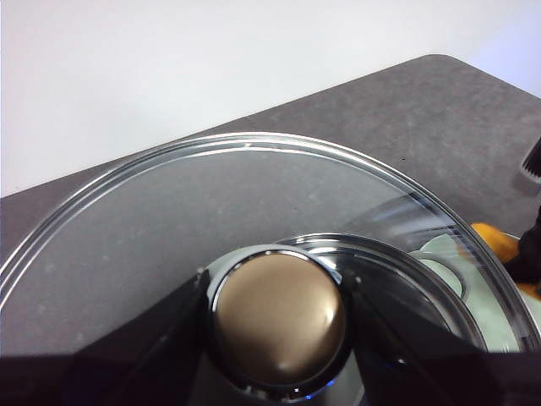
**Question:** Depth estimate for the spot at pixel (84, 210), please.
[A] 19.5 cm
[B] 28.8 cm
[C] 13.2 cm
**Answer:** A

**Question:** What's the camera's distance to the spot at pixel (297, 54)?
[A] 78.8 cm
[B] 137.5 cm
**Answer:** A

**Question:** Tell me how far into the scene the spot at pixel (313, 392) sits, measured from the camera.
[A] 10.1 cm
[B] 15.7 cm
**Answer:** A

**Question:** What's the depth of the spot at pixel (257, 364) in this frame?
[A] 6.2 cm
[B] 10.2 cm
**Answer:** B

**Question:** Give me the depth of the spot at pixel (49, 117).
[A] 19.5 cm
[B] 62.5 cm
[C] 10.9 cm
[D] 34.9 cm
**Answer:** B

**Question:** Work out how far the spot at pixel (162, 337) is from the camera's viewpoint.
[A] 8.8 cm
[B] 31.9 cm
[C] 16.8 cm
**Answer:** A

